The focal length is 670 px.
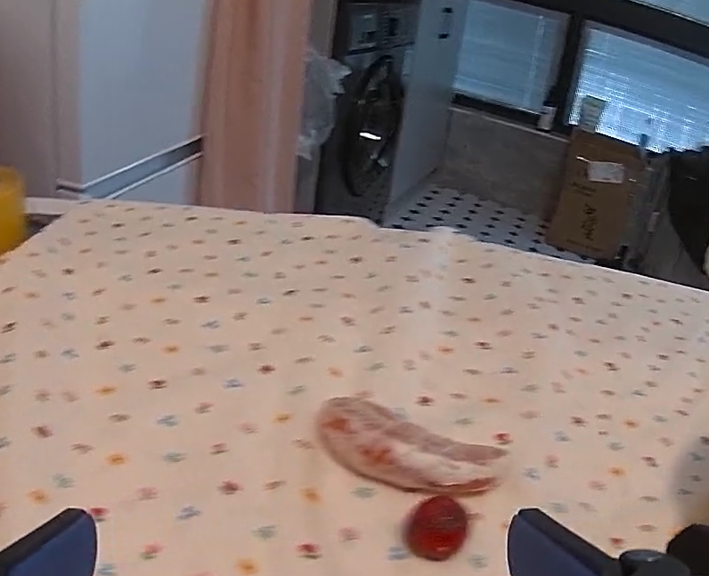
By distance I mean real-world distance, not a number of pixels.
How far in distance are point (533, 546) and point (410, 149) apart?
2.331 m

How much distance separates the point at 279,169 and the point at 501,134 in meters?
1.636

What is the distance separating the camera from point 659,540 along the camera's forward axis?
10.32 inches

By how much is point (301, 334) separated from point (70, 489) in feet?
0.533

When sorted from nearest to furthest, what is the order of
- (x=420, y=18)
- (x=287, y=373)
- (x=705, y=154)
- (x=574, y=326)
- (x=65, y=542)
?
(x=65, y=542)
(x=287, y=373)
(x=574, y=326)
(x=705, y=154)
(x=420, y=18)

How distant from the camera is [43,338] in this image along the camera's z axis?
307mm

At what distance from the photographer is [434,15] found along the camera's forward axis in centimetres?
215.4

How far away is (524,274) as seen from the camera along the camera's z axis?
481 millimetres

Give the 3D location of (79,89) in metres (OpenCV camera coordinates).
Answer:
(-0.367, -0.279, 0.824)

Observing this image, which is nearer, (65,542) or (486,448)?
(65,542)

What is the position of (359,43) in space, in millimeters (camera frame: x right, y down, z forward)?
(20, -631, 1629)

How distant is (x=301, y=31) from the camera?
3.957 ft

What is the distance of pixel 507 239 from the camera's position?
244.9 centimetres

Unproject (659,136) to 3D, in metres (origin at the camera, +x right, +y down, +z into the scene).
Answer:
(1.286, -0.660, 2.546)

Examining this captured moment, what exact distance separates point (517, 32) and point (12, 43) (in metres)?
2.274

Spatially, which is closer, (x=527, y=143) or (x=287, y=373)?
(x=287, y=373)

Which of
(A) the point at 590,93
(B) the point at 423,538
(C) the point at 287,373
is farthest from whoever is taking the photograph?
(A) the point at 590,93

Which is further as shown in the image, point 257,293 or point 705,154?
point 705,154

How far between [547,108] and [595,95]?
221mm

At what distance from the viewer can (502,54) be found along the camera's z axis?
2.679 m

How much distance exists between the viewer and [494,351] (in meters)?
0.386

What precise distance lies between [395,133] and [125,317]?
182.8 centimetres

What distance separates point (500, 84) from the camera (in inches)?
107.28
